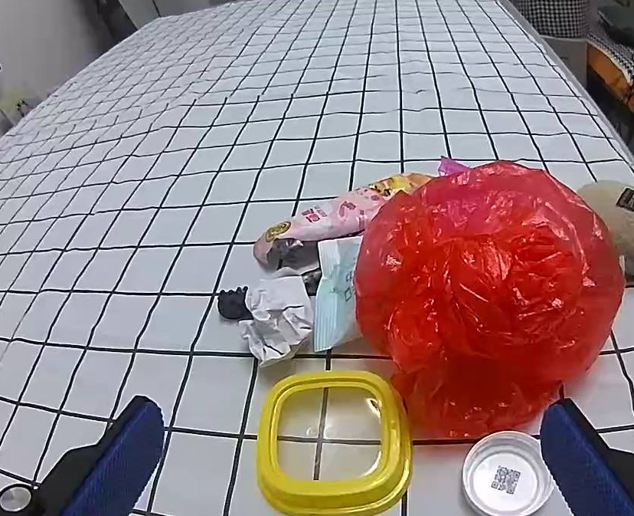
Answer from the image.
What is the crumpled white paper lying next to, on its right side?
A pale blue and white wrapper
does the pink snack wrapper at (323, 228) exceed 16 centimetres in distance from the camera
Yes
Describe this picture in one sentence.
A gripper's two blue pads reach over a white tablecloth with a black grid, where a red plastic bag, a yellow-rimmed lid, a white round cap, crumpled paper and some wrappers are lying.
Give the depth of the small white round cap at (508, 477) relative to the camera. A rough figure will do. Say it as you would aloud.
Eighteen centimetres
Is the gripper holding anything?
No, there is nothing between its fingers that it is gripping.
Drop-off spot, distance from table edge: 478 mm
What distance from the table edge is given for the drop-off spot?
478 mm
